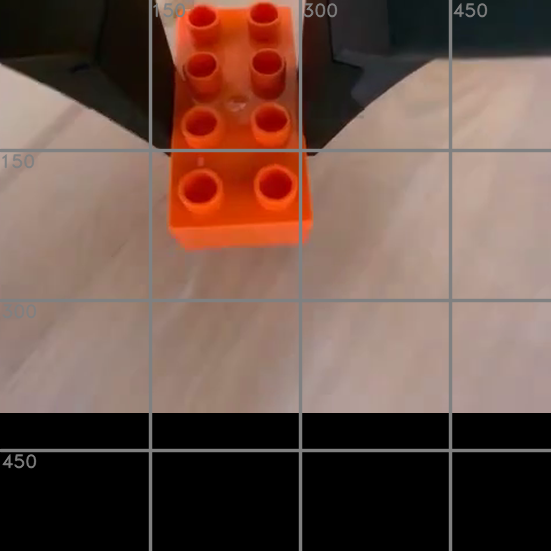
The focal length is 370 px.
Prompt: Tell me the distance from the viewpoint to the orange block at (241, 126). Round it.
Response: From the lens, the orange block at (241, 126) is about 0.09m away.

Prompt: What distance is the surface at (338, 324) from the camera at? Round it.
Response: From the lens, the surface at (338, 324) is about 0.11m away.

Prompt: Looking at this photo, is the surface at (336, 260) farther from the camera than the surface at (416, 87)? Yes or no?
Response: No

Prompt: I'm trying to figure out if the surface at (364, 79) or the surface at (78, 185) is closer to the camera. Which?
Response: In the depth comparison of the surface at (364, 79) and the surface at (78, 185), the closer one is the surface at (364, 79).

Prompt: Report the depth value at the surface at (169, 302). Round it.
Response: In camera coordinates, the surface at (169, 302) has a depth of 0.11m.

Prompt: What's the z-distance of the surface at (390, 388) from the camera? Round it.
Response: In this image, the depth of the surface at (390, 388) is roughly 0.10m.

